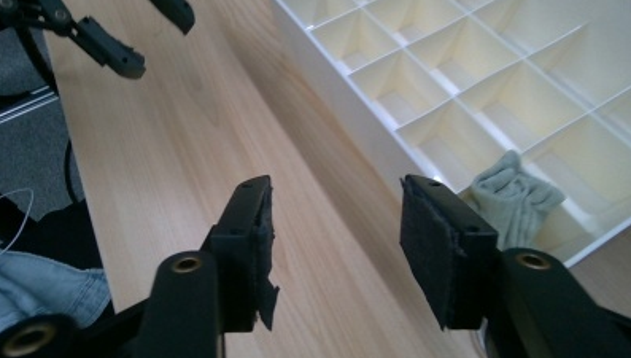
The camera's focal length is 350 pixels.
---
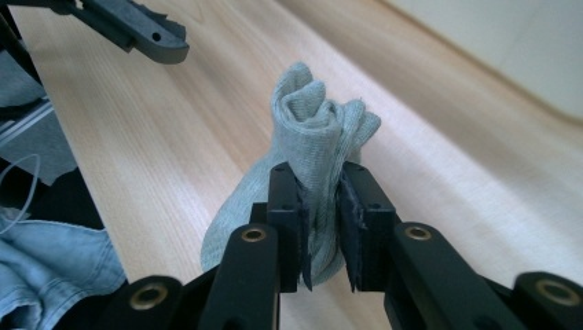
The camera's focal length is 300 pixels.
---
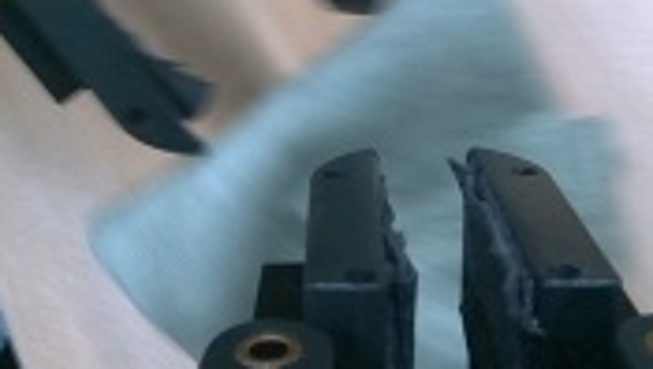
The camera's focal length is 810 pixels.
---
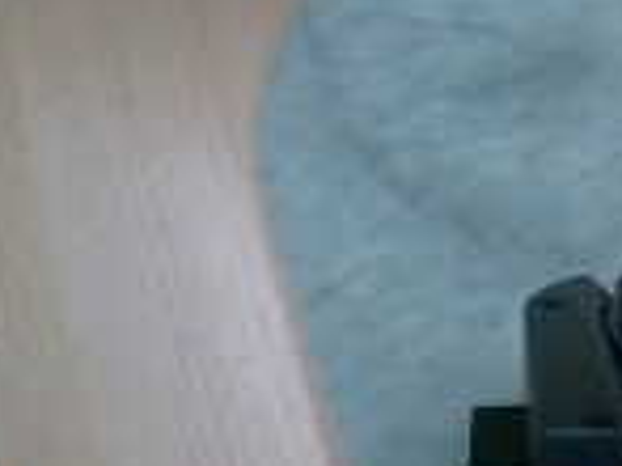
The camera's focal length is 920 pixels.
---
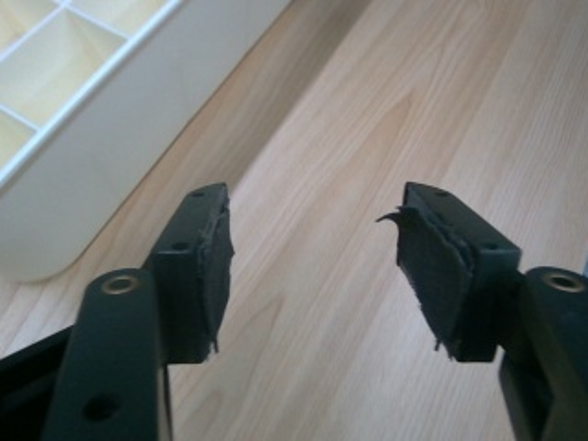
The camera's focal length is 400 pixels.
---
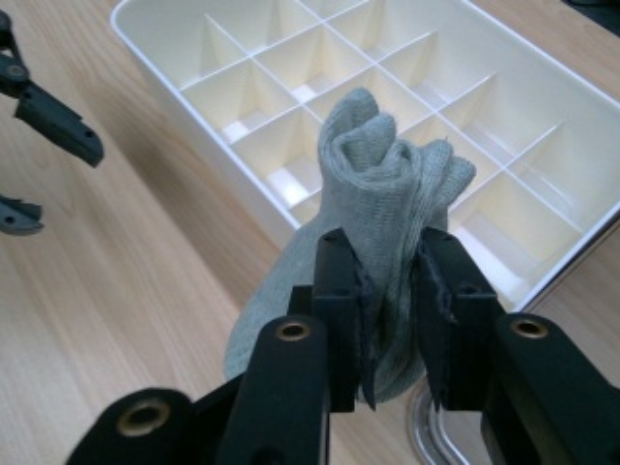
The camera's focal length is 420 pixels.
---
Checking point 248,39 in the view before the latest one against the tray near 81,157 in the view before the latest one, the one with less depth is the tray near 81,157 in the view before the latest one.
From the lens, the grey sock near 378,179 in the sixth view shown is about 8.9 cm away.
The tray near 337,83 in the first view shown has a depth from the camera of 23.5 cm.
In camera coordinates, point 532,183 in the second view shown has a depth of 13.4 cm.
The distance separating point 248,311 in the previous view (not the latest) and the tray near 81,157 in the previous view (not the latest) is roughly 9.5 cm.
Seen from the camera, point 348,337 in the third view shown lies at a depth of 7.2 cm.
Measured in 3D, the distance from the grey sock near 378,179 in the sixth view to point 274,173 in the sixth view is 21.7 cm.
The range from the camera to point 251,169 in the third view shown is 10.1 cm.
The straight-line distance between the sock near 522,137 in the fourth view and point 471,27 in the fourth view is 2.3 cm.
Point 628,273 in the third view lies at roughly 15.4 cm from the camera.
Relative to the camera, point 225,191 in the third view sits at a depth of 10.1 cm.
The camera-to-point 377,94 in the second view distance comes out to 16.7 cm.
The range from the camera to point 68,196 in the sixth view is 29.9 cm.
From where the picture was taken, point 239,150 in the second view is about 17.3 cm away.
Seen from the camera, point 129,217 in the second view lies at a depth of 17.3 cm.
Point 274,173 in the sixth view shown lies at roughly 30.0 cm from the camera.
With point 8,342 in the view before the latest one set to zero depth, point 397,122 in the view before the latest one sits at 6.2 cm.
